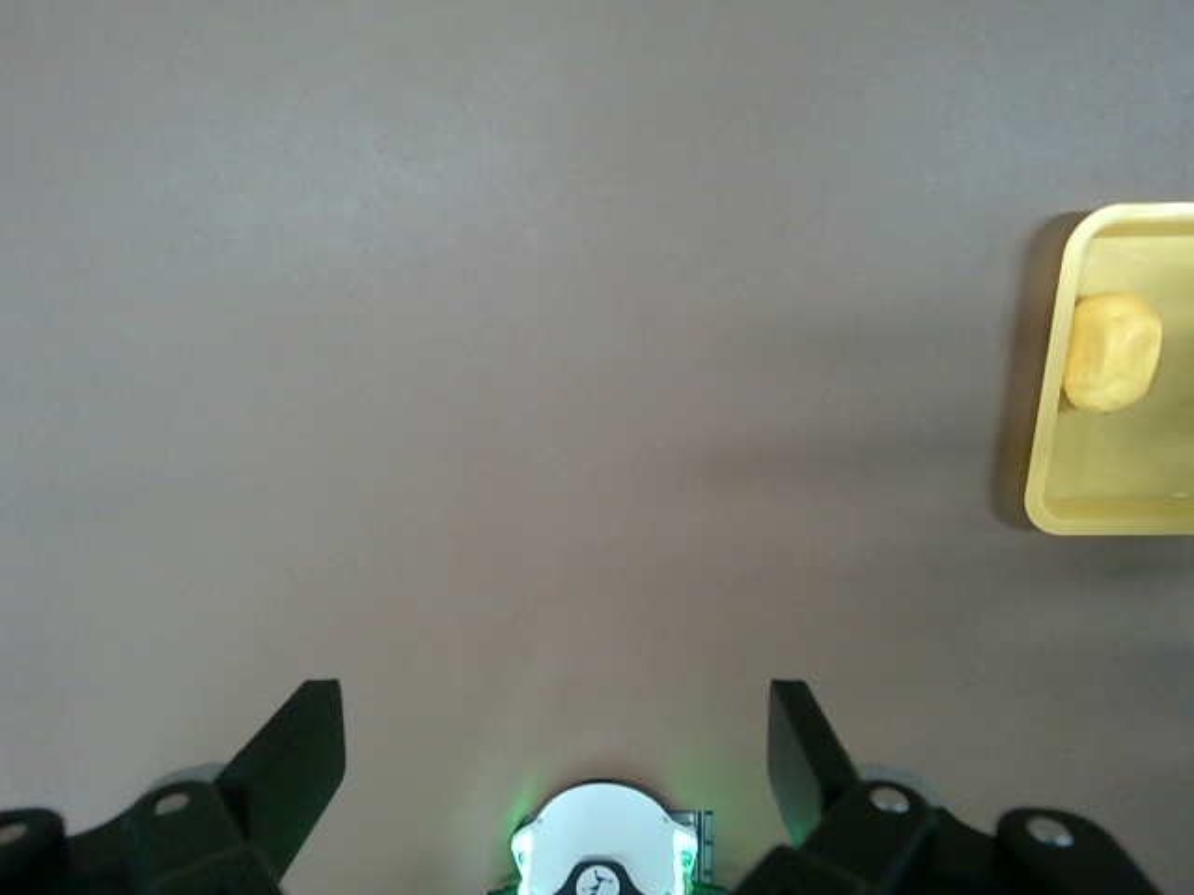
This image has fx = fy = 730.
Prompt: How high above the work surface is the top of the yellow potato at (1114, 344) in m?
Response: 0.046 m

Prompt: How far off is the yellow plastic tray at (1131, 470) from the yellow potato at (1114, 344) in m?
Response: 0.135 m

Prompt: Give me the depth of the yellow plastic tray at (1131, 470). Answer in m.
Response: 0.600 m

